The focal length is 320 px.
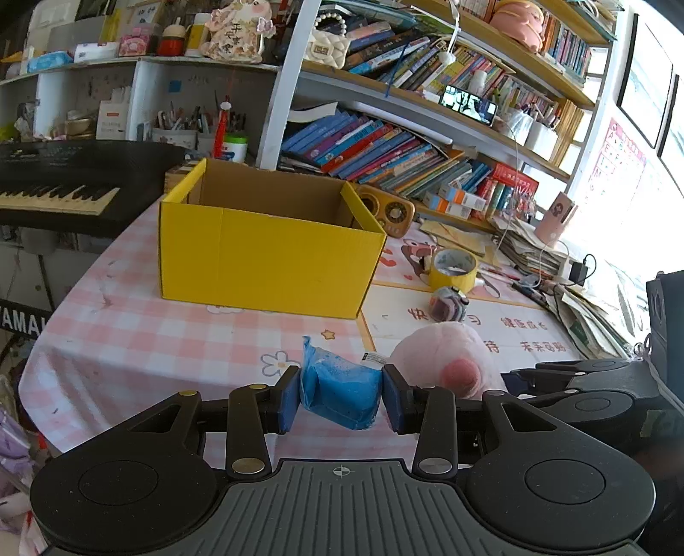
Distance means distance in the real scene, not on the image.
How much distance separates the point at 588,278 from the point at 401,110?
75.1 cm

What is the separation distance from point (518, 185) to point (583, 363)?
95.9 centimetres

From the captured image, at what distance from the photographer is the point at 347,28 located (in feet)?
1.87

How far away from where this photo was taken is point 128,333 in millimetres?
267

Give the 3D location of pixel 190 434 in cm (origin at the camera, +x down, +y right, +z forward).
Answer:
(3.6, -4.0, 7.1)

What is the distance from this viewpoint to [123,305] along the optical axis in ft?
0.96

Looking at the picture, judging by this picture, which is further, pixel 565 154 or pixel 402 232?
pixel 565 154

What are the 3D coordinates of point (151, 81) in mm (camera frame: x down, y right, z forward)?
(-604, -544, 626)

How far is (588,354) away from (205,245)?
2.179ft

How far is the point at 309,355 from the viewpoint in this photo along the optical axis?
14.6 centimetres

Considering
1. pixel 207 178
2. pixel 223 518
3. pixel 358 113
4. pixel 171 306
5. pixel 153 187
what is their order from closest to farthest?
pixel 223 518 → pixel 171 306 → pixel 207 178 → pixel 153 187 → pixel 358 113

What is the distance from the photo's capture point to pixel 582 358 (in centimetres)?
48.2

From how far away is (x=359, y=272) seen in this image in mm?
356

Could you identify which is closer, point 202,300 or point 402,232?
point 202,300

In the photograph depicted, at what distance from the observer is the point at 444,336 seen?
0.578 ft

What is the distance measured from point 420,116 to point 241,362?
0.87 metres

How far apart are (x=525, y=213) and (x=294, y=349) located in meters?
0.95

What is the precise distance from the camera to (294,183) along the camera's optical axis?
48.1 centimetres

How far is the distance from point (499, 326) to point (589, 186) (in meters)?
1.31

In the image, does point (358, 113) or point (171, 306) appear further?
point (358, 113)

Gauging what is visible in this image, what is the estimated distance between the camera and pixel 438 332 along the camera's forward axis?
180 millimetres

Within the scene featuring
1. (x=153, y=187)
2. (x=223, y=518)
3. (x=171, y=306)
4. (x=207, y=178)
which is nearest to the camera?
(x=223, y=518)

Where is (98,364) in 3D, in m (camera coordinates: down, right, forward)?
(0.065, -0.231, 0.230)
